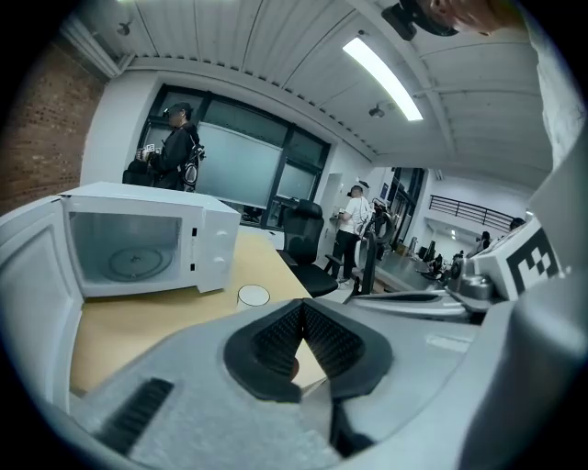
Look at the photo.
the spot at (328,190) depth estimate = 2.62 metres.
pixel of the cup = (254,295)
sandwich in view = Nope.
the spot at (297,198) observed depth = 2.90 metres.
